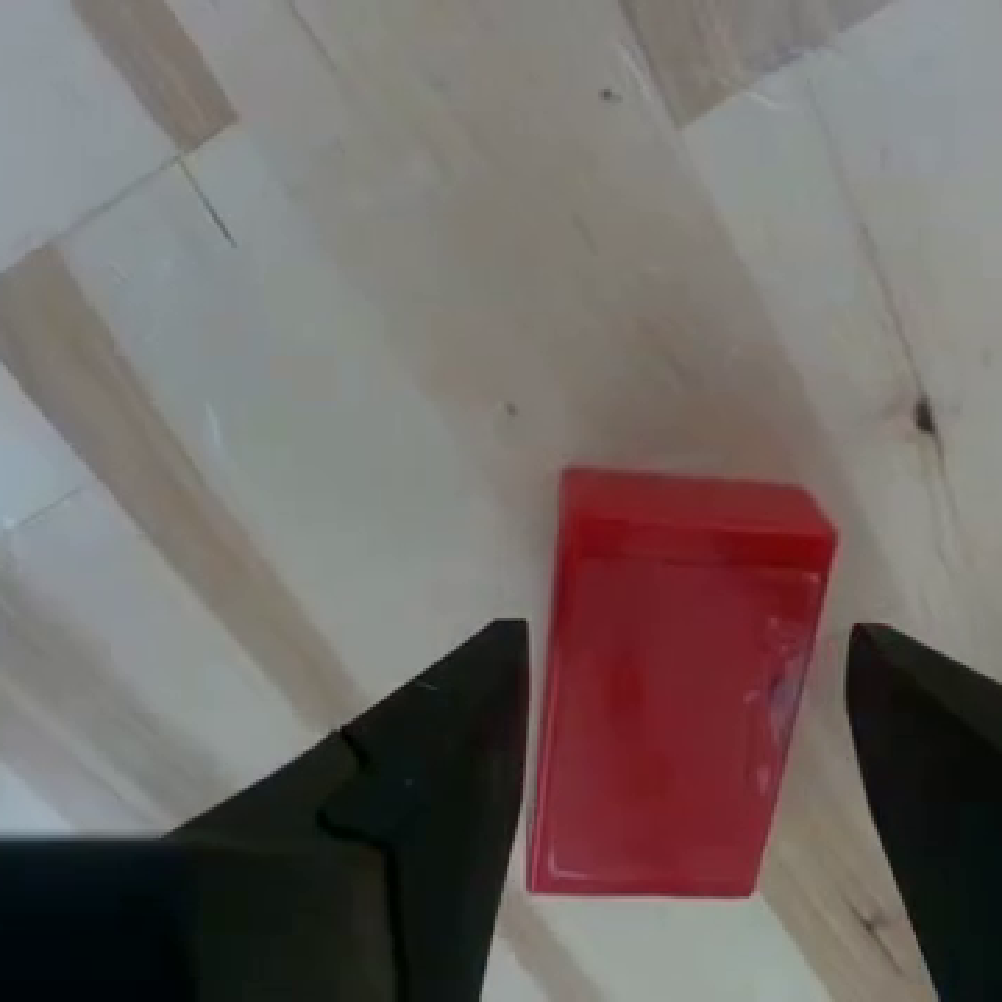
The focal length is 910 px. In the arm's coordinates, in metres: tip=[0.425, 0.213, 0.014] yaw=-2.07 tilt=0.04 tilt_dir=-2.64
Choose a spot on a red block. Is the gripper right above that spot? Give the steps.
Red block: pixel (694, 560)
Spot straight below the gripper: (687, 634)
Gap right in the image ≈ 0.001 m
Gap up in the image ≈ 0.009 m
Image right, in the arm's axes = (cos(yaw), sin(yaw)) = (cos(-2.07), sin(-2.07)) = (-0.479, -0.878)
Image up, in the arm's axes = (-sin(yaw), cos(yaw)) = (0.878, -0.479)
Move = gap right × image right + gap up × image up = 0.001 × (-0.479, -0.878) + 0.009 × (0.878, -0.479) = (0.007, -0.005) m
Goal = tip + move = (0.425, 0.213) + (0.007, -0.005) = (0.432, 0.208) m
Length of the move = √(0.007² + (-0.005)²) = 0.009 m
Lined up (within 0.02 m)? 0.009 < 0.02, so yes
